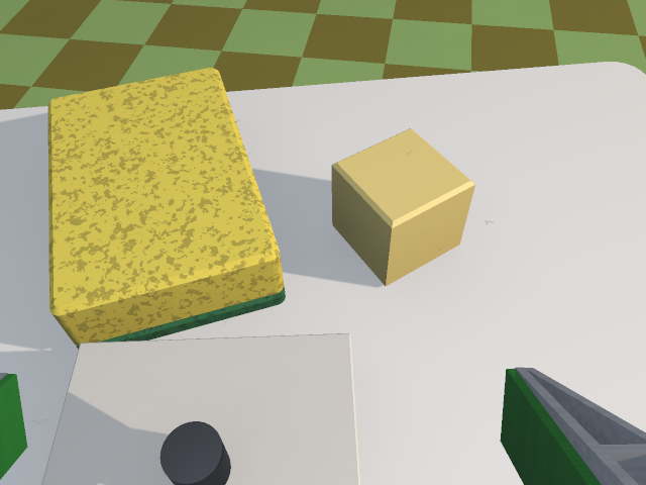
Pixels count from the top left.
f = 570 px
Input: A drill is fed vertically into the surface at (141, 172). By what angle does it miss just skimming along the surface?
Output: 90 deg
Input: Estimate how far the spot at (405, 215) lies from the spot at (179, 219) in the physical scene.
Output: 7.3 centimeters
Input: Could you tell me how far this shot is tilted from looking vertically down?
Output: 39 deg
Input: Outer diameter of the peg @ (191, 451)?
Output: 1.4 centimeters
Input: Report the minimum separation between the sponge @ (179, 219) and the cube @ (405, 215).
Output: 2.5 centimeters
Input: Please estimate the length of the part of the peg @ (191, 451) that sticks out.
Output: 1.3 centimeters
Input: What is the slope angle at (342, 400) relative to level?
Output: 0 deg
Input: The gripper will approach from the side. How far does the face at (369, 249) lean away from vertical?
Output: 0 deg
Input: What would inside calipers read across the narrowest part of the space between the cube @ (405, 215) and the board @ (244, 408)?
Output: 3.2 centimeters
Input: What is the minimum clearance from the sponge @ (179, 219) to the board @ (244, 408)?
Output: 0.6 centimeters
